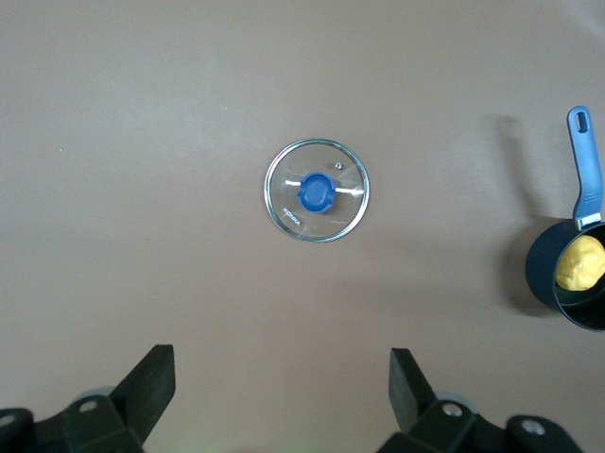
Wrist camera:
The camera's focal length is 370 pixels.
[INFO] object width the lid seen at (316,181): 17.2 centimeters.
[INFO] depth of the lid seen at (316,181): 55.5 centimeters.
